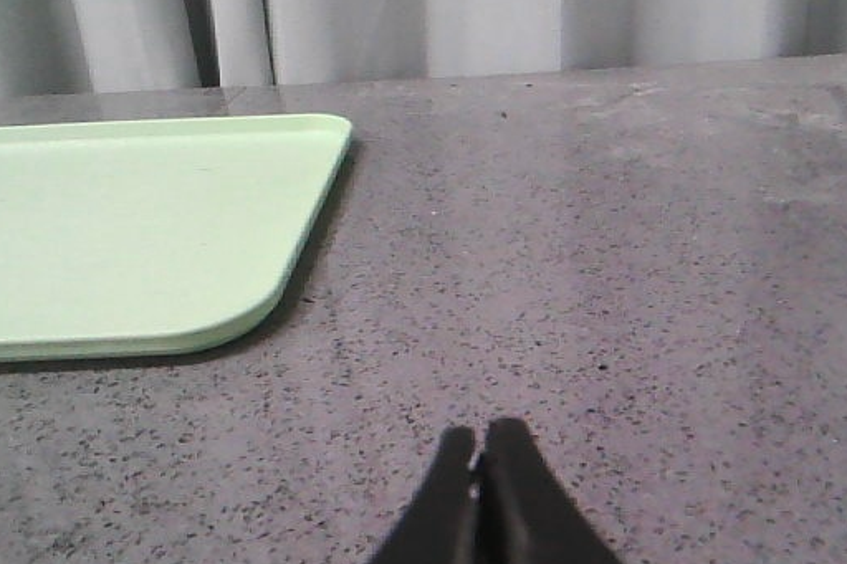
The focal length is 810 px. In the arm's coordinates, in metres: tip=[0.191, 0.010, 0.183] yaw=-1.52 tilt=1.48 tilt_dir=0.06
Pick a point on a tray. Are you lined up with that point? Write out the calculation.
Tray: pixel (114, 238)
Where the gripper would land if lowered straight down: below the image
Error right in the image: about -0.185 m
Error up in the image: about 0.263 m
Image right, in the arm's axes = (cos(yaw), sin(yaw)) = (cos(-1.52), sin(-1.52)) = (0.051, -0.999)
Image up, in the arm's axes = (-sin(yaw), cos(yaw)) = (0.999, 0.051)
Move = error right * image right + error up * image up = -0.185 * (0.051, -0.999) + 0.263 * (0.999, 0.051) = (0.253, 0.198) m
New position = tip + move = (0.191, 0.010) + (0.253, 0.198) = (0.444, 0.208) m
Length of the move = sqrt(0.253^2 + 0.198^2) = 0.321 m
Lined up (within 0.02 m)? 0.321 >= 0.02, so no
